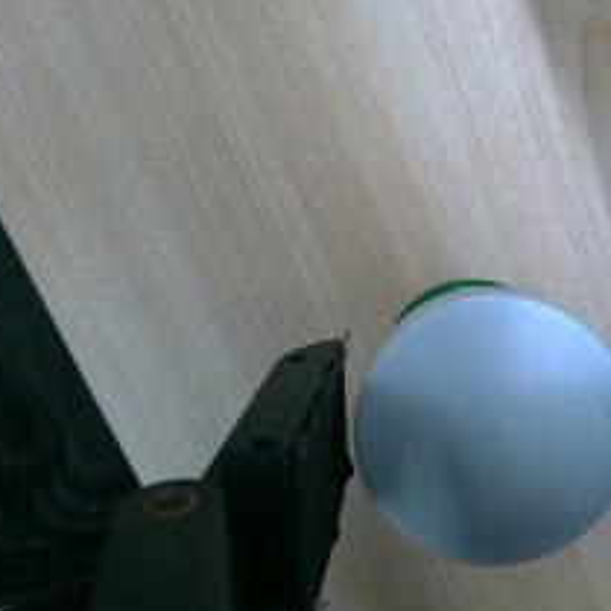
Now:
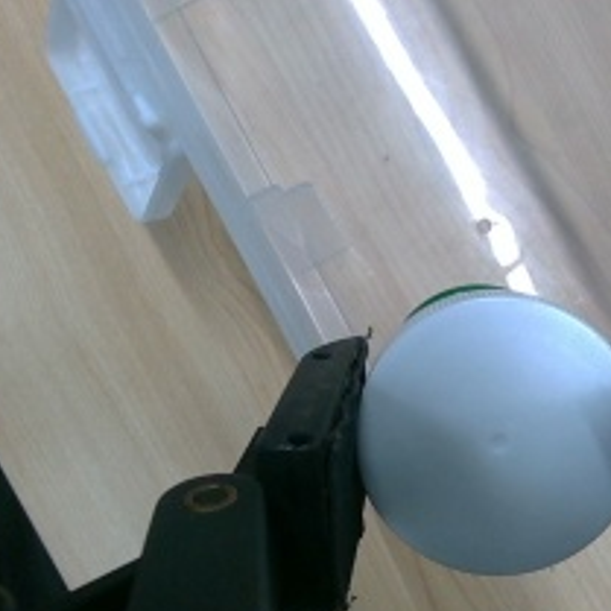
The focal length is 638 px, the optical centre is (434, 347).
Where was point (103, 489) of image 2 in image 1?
[93, 79]
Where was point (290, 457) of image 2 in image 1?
on the gripper
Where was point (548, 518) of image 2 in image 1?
moved
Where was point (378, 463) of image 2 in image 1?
moved
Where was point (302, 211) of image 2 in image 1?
out of view
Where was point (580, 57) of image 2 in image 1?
out of view
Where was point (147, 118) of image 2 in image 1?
out of view
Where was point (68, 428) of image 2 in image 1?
out of view
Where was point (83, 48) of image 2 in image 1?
out of view
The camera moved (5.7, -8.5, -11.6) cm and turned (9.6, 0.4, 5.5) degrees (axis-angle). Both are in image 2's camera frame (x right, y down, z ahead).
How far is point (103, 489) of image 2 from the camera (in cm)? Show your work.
In image 1: (93, 79)
Lens distortion: small
Without the rotation = (93, 79) rotated by (-9.6, -0.4, -5.5) degrees = (86, 228)
Shift in y = 228 − 489 = -261 px
Pixels from centre = 228 − 347 = -119 px
Depth = (focal length × move down − pixels from centre × move ahead) ÷ shift = (638 × (-8.5) − (-119) × (-11.6)) ÷ (-261) = (-5423 − 1380.4) ÷ (-261) = -6803.4 ÷ (-261) = 26.1 cm
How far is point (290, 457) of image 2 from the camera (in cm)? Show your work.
In image 1: it moves with the camera, so can't triangulate
Depth ≈ 7.1 cm
